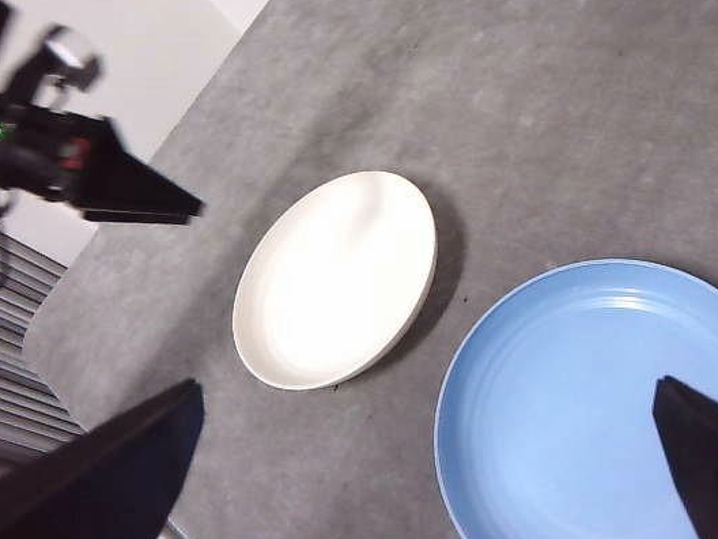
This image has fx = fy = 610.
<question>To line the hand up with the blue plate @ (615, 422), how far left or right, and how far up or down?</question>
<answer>The lateral and vertical move bringing the gripper in line with the blue plate @ (615, 422) is 11 centimetres to the right and 15 centimetres down.</answer>
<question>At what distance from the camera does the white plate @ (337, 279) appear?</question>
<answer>Looking through the camera, the white plate @ (337, 279) is about 53 centimetres away.</answer>
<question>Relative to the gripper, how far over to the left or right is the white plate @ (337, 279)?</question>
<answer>The TCP must translate sideways to align with the white plate @ (337, 279), by 8 centimetres to the left.</answer>
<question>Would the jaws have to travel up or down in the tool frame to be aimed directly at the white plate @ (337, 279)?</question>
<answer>For pointing at the white plate @ (337, 279), the required vertical shift in the tool frame is down.</answer>
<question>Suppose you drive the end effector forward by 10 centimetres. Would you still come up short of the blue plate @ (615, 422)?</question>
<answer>yes</answer>
